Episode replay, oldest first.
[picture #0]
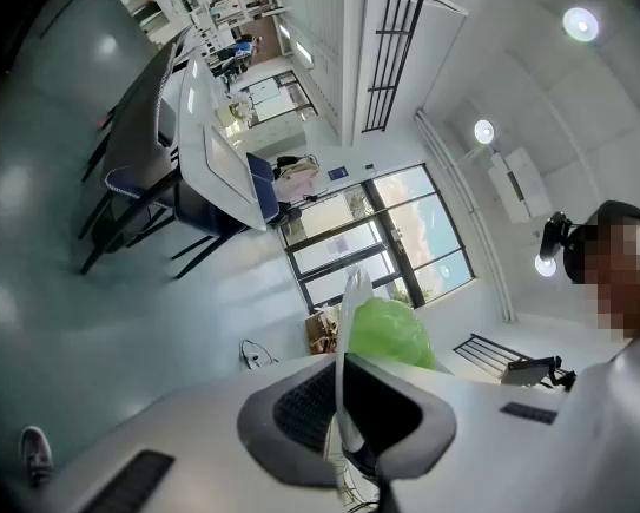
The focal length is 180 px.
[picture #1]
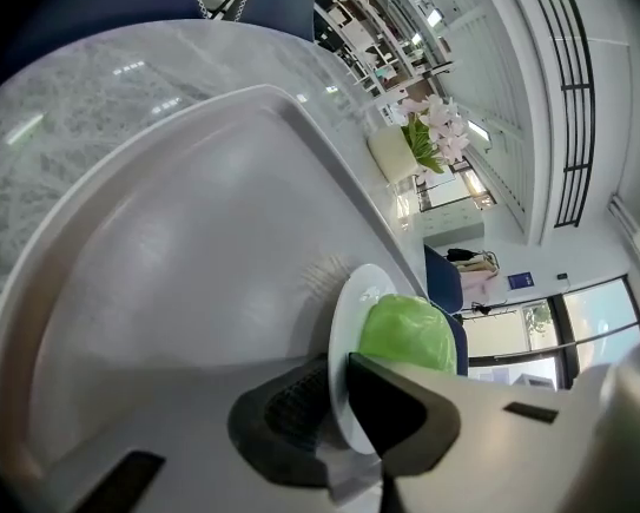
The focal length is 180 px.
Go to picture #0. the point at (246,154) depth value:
1.46 m
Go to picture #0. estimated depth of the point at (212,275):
1.64 m
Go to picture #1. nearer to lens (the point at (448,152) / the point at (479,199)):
The point at (448,152)
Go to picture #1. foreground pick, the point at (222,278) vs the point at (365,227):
The point at (222,278)
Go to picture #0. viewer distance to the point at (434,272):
4.02 m
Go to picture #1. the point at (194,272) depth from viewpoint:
0.07 m
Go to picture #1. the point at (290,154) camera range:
0.13 m
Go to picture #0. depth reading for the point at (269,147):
4.07 m
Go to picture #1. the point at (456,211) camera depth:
3.26 m
